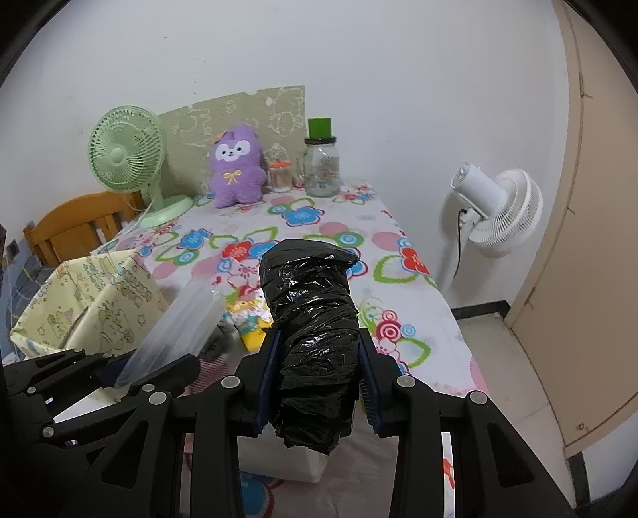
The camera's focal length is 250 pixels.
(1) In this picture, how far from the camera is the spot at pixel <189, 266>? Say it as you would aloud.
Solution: Three hundred sixty-six millimetres.
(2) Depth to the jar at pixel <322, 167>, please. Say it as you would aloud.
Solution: Five hundred twenty-one millimetres.
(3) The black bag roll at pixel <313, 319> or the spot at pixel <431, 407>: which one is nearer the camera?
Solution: The spot at pixel <431, 407>.
